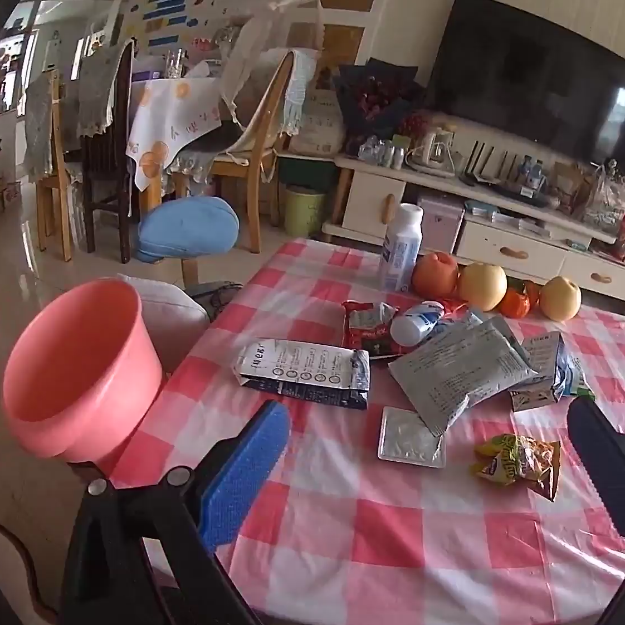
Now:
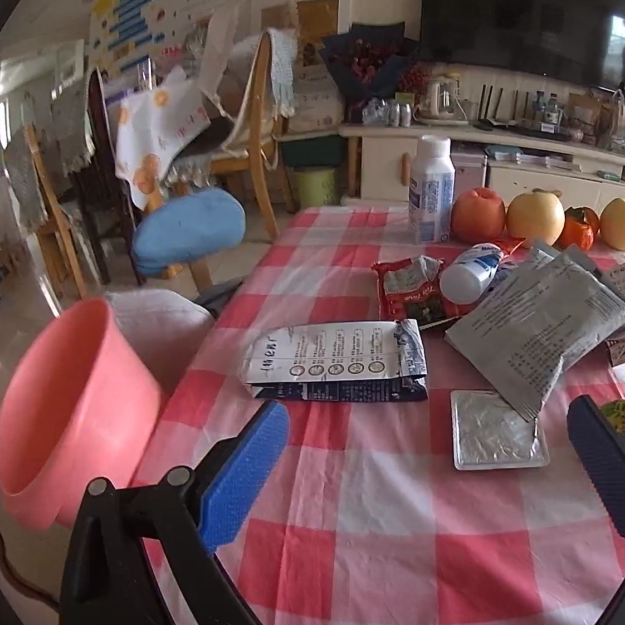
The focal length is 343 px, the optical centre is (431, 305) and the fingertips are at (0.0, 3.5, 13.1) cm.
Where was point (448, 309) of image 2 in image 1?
[393, 348]
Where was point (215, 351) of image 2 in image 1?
[213, 345]
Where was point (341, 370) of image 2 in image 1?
[309, 377]
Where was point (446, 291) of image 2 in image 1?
[394, 334]
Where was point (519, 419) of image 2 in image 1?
[429, 433]
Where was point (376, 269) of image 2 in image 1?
[345, 306]
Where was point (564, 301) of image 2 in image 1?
[478, 356]
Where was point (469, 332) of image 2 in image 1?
[405, 367]
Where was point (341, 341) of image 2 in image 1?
[312, 357]
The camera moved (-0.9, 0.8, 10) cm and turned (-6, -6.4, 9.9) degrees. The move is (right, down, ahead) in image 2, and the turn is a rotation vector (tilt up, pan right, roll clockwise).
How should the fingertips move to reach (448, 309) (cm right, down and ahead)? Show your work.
In image 1: (393, 348)
Lens distortion: small
Corrected for the turn = (393, 348) rotated by (6, 6.4, -9.9) degrees = (436, 314)
Shift in x = 436 - 448 = -12 px
Pixels from centre = 436 - 431 = 5 px
Depth = (focal length · move right - pixels from centre · move ahead) / shift = (343 · (-0.9) - 5 · 10) / (-12) = (-308.7 - 50) / (-12) = -358.7 / (-12) = 29.9 cm
Right of the camera = (x - centre x) · depth / focal length = (448 - 431) · 29.9 / 343 = 1.5 cm
Down from the camera = (y - centre y) · depth / focal length = (309 - 305) · 29.9 / 343 = 0.3 cm
From the fingertips = (right, down, depth) - fingertips = (1.5, 0.3, 29.9) - (0.0, 3.5, 13.1) = (1.5, -3.2, 16.8) cm
Is that point where the fingertips would close? no
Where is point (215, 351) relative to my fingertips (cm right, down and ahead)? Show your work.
In image 1: (213, 345)
Lens distortion: too large to triangulate
Estimated depth ≈ 26.1 cm
Right of the camera ≈ -19.4 cm
Down from the camera ≈ 4.1 cm
From the fingertips = (right, down, depth) - fingertips = (-19.4, 4.1, 26.1) - (0.0, 3.5, 13.1) = (-19.4, 0.6, 13.0) cm
Is that point where the fingertips would close? no
